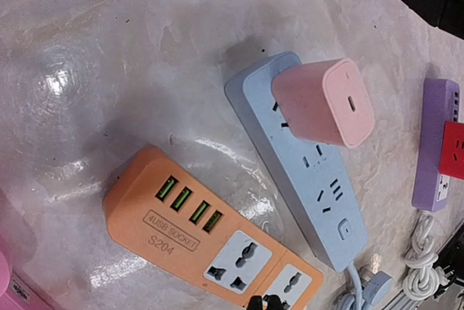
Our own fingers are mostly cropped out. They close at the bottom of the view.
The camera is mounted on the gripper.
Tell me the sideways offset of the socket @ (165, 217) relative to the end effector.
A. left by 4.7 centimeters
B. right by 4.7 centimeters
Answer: A
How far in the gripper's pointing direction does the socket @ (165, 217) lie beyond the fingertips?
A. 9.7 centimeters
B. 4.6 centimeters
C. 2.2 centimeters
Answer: B
